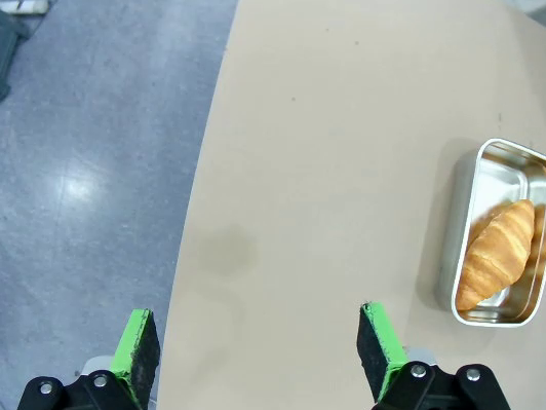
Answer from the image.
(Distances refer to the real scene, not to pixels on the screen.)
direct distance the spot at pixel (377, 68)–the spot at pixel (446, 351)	325 millimetres
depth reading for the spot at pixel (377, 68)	364 millimetres
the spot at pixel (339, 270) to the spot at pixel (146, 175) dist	958 millimetres
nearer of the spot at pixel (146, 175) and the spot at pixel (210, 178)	the spot at pixel (210, 178)
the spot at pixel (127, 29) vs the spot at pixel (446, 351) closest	the spot at pixel (446, 351)
